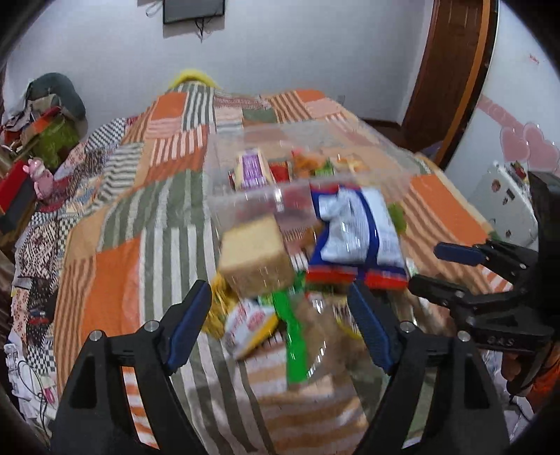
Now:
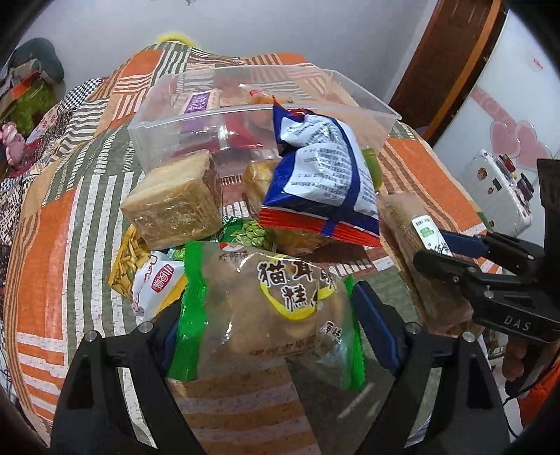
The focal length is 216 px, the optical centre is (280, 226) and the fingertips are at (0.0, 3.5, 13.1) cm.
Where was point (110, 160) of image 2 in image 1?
[170, 215]
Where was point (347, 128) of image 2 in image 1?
[371, 193]
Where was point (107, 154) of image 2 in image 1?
[166, 210]
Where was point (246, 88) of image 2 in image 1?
[286, 145]
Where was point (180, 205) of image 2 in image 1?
[270, 269]
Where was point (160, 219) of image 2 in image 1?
[253, 278]
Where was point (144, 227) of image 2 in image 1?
[238, 283]
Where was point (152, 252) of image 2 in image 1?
[242, 300]
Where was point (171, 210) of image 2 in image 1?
[263, 272]
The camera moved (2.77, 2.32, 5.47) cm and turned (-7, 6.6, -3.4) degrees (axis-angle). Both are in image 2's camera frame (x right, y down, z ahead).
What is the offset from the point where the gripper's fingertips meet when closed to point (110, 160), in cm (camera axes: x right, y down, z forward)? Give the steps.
Match in image 1: (170, 215)
Lens distortion: too large to triangulate
Depth ≈ 19.8 cm
Right of the camera ≈ -21.4 cm
Down from the camera ≈ -8.3 cm
From the fingertips = (right, down, depth) − fingertips = (-21.4, -8.3, 19.8) − (0.0, 3.5, 13.1) = (-21.4, -11.8, 6.7) cm
Would closing now pinch that exact spot? no
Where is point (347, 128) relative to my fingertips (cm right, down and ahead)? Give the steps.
Match in image 1: (371, 193)
Lens distortion: too large to triangulate
Depth ≈ 13.8 cm
Right of the camera ≈ 4.8 cm
Down from the camera ≈ -7.0 cm
From the fingertips = (right, down, depth) − fingertips = (4.8, -7.0, 13.8) − (0.0, 3.5, 13.1) = (4.8, -10.5, 0.7) cm
Would closing now pinch that exact spot? no
